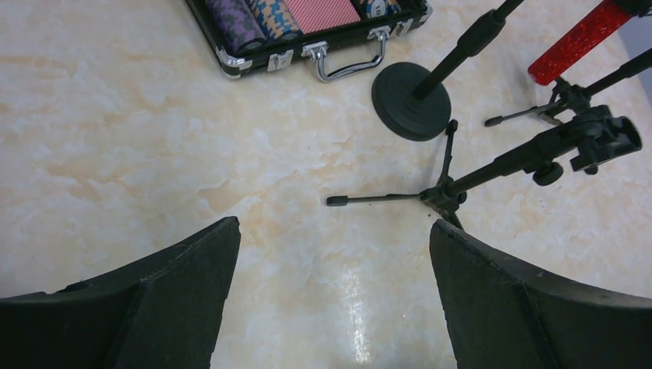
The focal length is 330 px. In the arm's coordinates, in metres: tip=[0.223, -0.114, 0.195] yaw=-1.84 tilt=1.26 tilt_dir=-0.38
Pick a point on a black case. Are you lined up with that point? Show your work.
Black case: at (274, 55)
Spot straight below the gripper: (269, 272)
Offset right in the picture ~ -0.017 m
Offset up in the picture ~ 0.215 m
Picture right, in the arm's axes = (cos(yaw), sin(yaw)) = (cos(-1.84), sin(-1.84)) = (-0.266, -0.964)
Picture up, in the arm's axes = (-sin(yaw), cos(yaw)) = (0.964, -0.266)
Move = offset right * picture right + offset up * picture up = -0.017 * (-0.266, -0.964) + 0.215 * (0.964, -0.266) = (0.212, -0.041) m
New position = tip + move = (0.223, -0.114) + (0.212, -0.041) = (0.435, -0.155) m
Distance to move = sqrt(0.212**2 + (-0.041)**2) = 0.216 m
Lined up (within 0.02 m)? 0.216 >= 0.02, so no
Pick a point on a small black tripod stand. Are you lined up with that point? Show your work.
Small black tripod stand: at (603, 134)
Spot straight below the gripper: (269, 272)
Offset right in the picture ~ 0.192 m
Offset up in the picture ~ 0.078 m
Picture right, in the arm's axes = (cos(yaw), sin(yaw)) = (cos(-1.84), sin(-1.84)) = (-0.266, -0.964)
Picture up, in the arm's axes = (-sin(yaw), cos(yaw)) = (0.964, -0.266)
Move = offset right * picture right + offset up * picture up = 0.192 * (-0.266, -0.964) + 0.078 * (0.964, -0.266) = (0.024, -0.206) m
New position = tip + move = (0.223, -0.114) + (0.024, -0.206) = (0.247, -0.320) m
Distance to move = sqrt(0.024**2 + (-0.206)**2) = 0.207 m
Lined up (within 0.02 m)? 0.207 >= 0.02, so no
